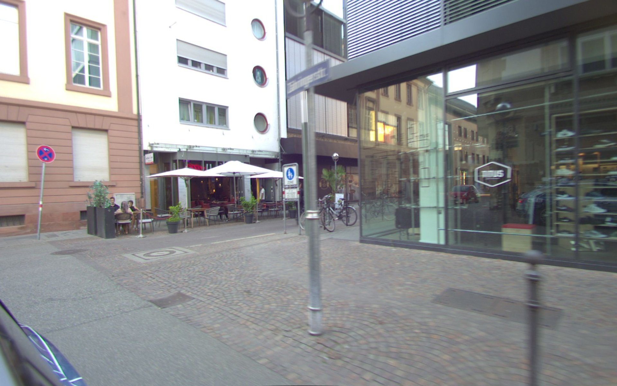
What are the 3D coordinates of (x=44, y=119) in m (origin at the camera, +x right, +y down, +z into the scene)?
(-9.94, -2.71, 12.29)

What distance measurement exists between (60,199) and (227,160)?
7.94m

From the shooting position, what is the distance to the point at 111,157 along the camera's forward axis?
13918 mm

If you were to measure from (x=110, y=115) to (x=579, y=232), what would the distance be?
1593 centimetres

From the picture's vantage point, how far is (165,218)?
1376 centimetres

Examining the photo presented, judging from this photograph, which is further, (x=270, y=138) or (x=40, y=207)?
(x=270, y=138)

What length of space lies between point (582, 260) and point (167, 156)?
53.7 feet

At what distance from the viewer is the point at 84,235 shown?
456 inches

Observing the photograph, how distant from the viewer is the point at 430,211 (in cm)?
720

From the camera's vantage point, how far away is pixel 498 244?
6.14 m

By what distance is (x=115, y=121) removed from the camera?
14052 mm

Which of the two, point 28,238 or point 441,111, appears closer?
point 441,111

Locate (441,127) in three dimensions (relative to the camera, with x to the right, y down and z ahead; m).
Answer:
(2.97, -1.34, 6.93)

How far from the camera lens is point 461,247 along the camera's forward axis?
6321 millimetres

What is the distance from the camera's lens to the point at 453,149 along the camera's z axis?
6935mm

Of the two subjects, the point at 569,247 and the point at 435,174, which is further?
the point at 435,174

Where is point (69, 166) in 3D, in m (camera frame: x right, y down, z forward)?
(-9.36, -0.98, 12.81)

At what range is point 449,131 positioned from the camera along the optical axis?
6650 mm

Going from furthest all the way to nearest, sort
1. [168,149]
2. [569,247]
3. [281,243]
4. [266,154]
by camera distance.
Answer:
[266,154], [168,149], [281,243], [569,247]

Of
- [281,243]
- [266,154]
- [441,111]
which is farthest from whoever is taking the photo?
[266,154]

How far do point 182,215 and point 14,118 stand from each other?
677cm

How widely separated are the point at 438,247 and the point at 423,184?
1.43m

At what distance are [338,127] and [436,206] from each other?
18982mm
